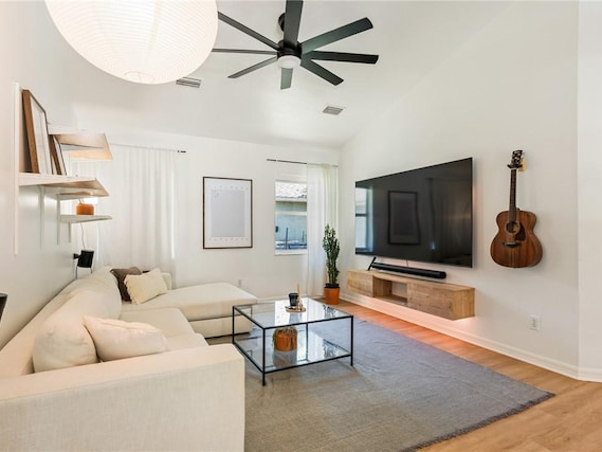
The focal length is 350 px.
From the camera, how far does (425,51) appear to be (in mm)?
3782

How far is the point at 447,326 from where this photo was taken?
3935mm

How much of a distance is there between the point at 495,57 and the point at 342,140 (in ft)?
8.36

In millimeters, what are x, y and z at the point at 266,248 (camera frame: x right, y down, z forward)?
(-547, 346, 5422)

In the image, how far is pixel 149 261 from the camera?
178 inches

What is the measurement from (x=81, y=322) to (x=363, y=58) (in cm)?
273

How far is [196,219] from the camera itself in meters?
4.91

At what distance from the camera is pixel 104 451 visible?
1290mm

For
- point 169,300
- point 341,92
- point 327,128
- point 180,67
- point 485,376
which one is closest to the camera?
point 180,67

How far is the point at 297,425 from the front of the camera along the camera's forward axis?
2100 mm

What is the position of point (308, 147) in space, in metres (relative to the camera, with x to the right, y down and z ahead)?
(0.12, -1.29, 5.71)

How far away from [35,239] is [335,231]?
440cm

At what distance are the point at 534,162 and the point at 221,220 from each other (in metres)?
3.82

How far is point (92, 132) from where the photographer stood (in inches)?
92.8

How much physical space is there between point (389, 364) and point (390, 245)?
191cm

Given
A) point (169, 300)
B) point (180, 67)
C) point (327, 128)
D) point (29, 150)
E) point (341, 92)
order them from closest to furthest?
point (180, 67) → point (29, 150) → point (169, 300) → point (341, 92) → point (327, 128)

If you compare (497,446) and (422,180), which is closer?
(497,446)

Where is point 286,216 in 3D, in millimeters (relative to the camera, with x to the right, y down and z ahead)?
(-244, -158, 5682)

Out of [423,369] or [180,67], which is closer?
[180,67]

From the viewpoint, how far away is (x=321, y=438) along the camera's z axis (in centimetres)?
197

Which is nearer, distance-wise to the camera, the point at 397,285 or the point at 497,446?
the point at 497,446

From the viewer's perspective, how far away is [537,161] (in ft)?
10.1

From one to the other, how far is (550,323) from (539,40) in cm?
248
